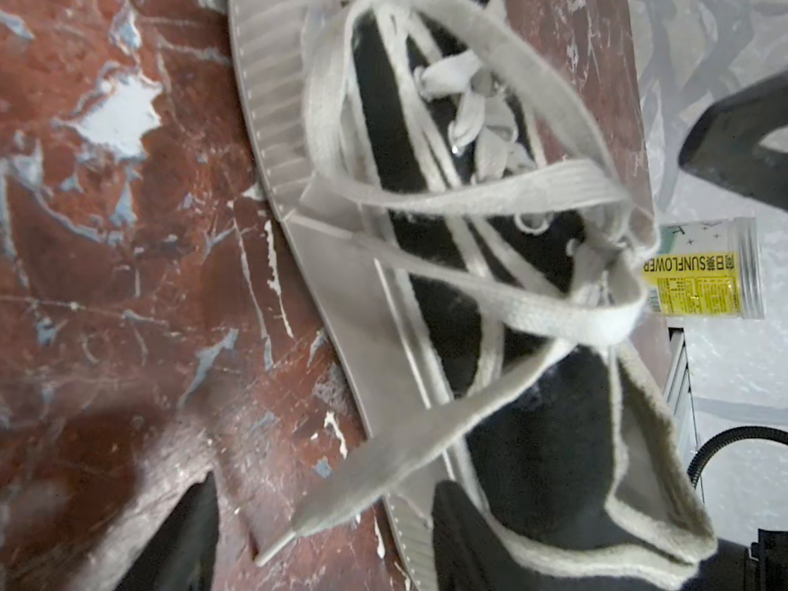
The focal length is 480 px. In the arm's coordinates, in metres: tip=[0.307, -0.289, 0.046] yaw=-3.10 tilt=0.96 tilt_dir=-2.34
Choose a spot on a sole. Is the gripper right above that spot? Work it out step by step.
Sole: pixel (272, 72)
Where the gripper would land: (220, 473)
Error right in the image ~ -0.001 m
Error up in the image ~ 0.090 m
Image right, in the arm's axes = (cos(yaw), sin(yaw)) = (cos(-3.10), sin(-3.10)) = (-0.999, -0.042)
Image up, in the arm's axes = (-sin(yaw), cos(yaw)) = (0.042, -0.999)
Move = error right * image right + error up * image up = -0.001 * (-0.999, -0.042) + 0.090 * (0.042, -0.999) = (0.005, -0.090) m
New position = tip + move = (0.307, -0.289) + (0.005, -0.090) = (0.312, -0.379) m
Length of the move = sqrt(0.005**2 + (-0.090)**2) = 0.090 m
Lined up (within 0.02 m)? 0.090 >= 0.02, so no
